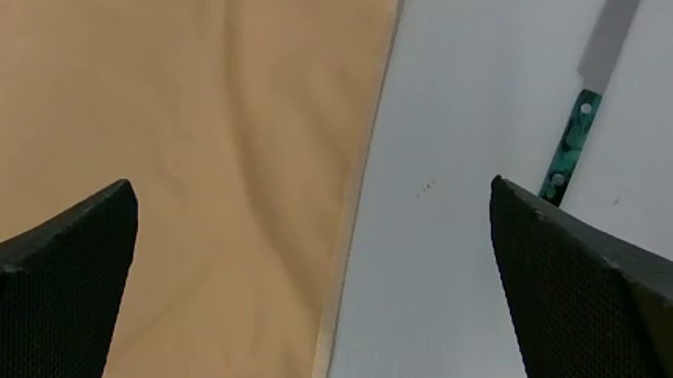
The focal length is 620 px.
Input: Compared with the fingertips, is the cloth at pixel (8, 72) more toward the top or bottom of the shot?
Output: top
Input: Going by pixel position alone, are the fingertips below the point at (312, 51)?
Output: yes
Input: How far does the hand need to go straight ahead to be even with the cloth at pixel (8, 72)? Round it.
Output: 9 inches
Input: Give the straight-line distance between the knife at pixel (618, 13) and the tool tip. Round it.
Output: 12 inches
